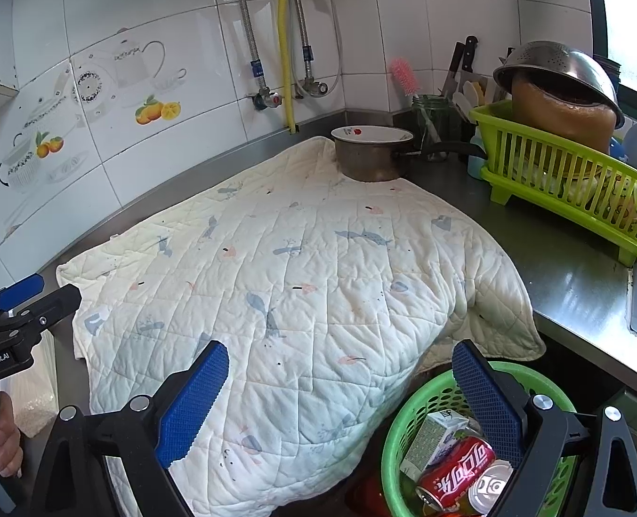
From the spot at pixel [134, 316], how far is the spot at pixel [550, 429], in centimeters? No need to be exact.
Approximately 52 cm.
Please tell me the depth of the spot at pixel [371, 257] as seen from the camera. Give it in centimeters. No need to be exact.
About 42 cm.
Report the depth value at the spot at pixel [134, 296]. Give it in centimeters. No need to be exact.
Depth: 45 cm.
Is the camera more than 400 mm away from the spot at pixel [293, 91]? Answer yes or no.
Yes.
